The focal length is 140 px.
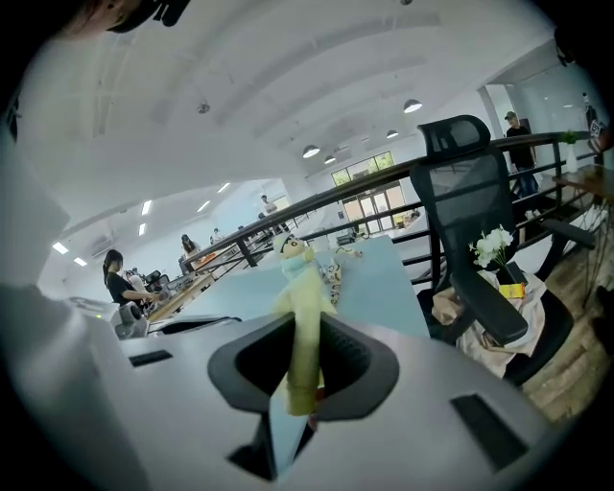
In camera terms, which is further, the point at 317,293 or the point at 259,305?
the point at 259,305

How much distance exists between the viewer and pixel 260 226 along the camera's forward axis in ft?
3.476

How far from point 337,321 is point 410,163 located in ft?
2.717

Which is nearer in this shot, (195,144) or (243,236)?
(243,236)

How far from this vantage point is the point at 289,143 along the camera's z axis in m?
4.729

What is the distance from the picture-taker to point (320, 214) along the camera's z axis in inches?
272.77

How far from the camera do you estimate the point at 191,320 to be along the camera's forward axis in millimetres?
133

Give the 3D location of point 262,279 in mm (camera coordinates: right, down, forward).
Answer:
(-231, 210, 706)

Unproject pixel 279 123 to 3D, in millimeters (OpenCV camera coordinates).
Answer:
(-826, -3466, 3566)

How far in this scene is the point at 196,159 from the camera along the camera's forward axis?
222.5 centimetres

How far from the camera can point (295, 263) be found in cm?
31.3

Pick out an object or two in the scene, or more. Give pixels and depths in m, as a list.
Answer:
- cloth [300, 292]: 0.101 m

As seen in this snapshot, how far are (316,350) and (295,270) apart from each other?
23.5 centimetres

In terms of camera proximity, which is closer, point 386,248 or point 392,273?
point 392,273

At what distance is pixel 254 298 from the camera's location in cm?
54.8

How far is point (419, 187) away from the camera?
456 mm

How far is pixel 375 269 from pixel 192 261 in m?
2.272

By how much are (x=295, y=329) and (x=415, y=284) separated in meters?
1.113
